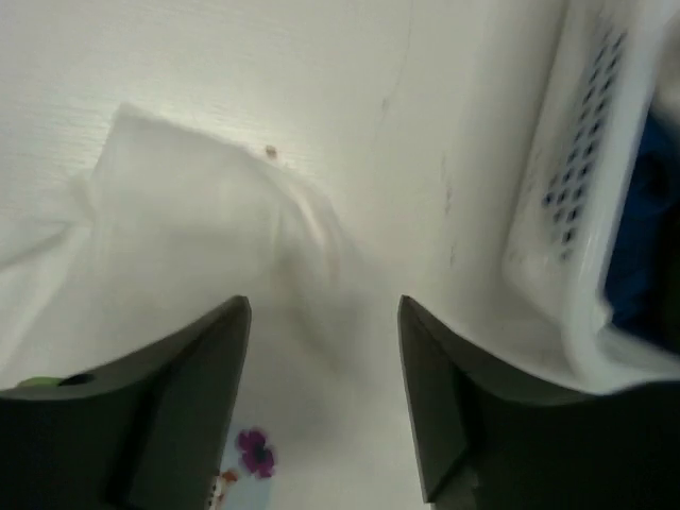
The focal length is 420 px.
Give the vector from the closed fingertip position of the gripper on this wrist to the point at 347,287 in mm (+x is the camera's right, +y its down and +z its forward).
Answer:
(11, -2, 88)

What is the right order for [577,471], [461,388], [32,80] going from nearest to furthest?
[577,471] → [461,388] → [32,80]

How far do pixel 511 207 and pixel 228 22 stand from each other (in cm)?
19.2

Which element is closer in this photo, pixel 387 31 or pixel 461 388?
pixel 461 388

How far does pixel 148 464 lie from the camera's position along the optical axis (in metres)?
0.072

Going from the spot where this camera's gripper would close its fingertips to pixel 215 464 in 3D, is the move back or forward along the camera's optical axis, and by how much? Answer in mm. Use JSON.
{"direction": "back", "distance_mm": 38}

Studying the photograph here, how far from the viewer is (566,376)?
0.938 feet

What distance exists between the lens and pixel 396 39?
229mm

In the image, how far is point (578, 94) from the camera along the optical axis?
203 mm

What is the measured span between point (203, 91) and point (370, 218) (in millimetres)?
109

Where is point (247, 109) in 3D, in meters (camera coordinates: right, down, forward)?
(-0.048, -0.078, 0.212)

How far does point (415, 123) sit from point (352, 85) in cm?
4.2

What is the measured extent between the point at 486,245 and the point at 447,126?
7.6 centimetres

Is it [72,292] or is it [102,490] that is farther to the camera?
[72,292]

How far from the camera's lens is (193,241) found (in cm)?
21.3

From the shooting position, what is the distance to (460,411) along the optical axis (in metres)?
0.073

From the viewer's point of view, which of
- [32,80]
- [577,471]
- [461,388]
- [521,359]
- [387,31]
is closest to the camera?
[577,471]

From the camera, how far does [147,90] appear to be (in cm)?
19.9

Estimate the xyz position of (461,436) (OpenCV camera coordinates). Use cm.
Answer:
(2.1, 3.1, 7.3)

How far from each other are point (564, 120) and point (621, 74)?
4.3 centimetres

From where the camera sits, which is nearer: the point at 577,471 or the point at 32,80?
the point at 577,471

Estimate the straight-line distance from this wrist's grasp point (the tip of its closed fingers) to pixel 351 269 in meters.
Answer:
0.089

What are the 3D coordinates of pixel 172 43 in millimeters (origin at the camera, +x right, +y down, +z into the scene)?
(-81, -106, 200)

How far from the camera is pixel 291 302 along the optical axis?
23.0 centimetres

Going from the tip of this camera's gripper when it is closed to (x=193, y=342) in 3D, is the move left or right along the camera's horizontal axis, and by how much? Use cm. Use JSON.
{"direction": "left", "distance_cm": 2.8}

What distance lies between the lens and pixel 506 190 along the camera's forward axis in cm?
25.7

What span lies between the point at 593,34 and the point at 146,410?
0.249m
